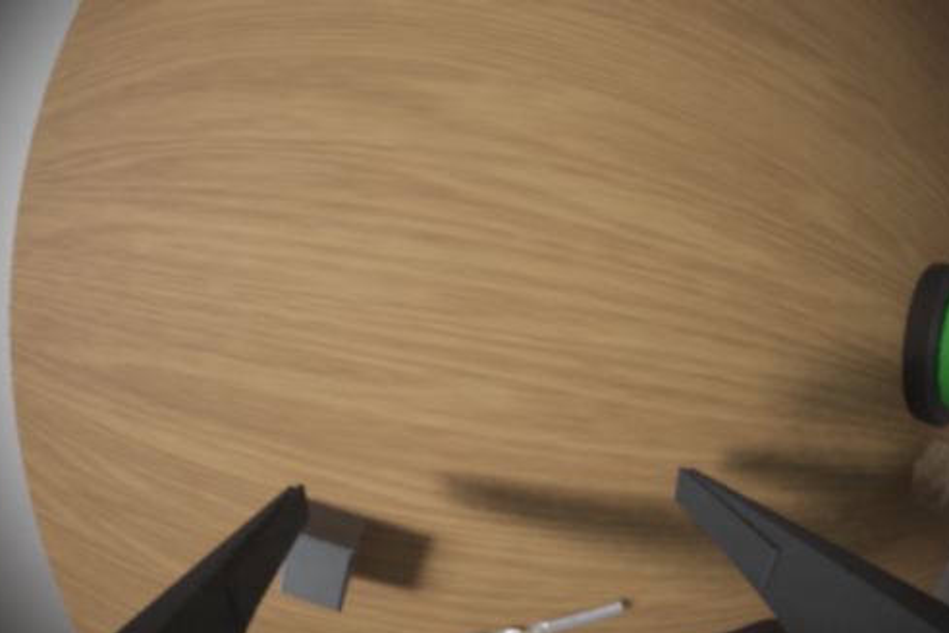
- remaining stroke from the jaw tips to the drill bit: 3cm
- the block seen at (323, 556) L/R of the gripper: Left
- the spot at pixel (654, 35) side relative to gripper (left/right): Right
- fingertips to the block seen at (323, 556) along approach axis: 1cm
